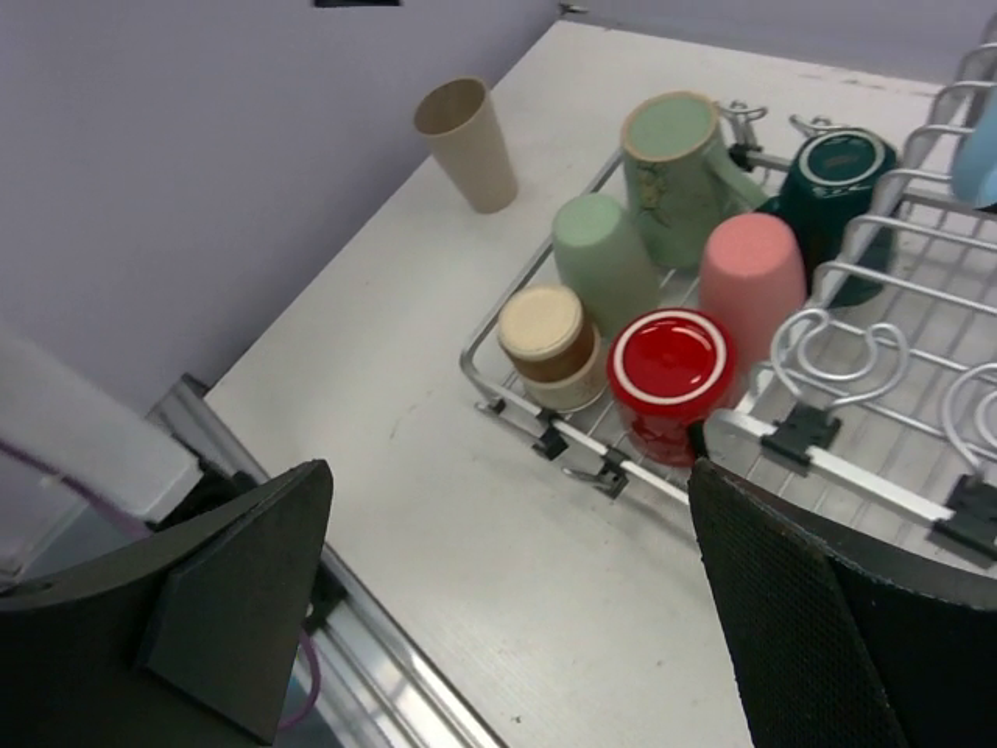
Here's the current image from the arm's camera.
Q: Turn this photo 90° to the right: does the dark teal cup located at (835, 170) end up above or below the red cup located at (673, 359)?
A: below
Q: Scanning the photo from top to bottom, which of the light blue cup located at (974, 162) or the red cup located at (673, 359) would you reach first?
A: the light blue cup
Q: If I tell you to grab whichever is farther right in the image, which do you take, the red cup located at (673, 359) or the light blue cup located at (974, 162)?
A: the light blue cup
Q: To crop the dark teal cup located at (835, 170) out of the photo while keeping the red cup located at (673, 359), which edge should you trim from: top or bottom?
A: top
Q: To measure how far the dark teal cup located at (835, 170) is from the gripper, holding the tape's zero end at the gripper, which way would the tape run as seen from the camera, right or left?
A: right
Q: To slip past the light blue cup located at (974, 162) without contact, should the gripper travel along the left or right part of the frame?
A: left
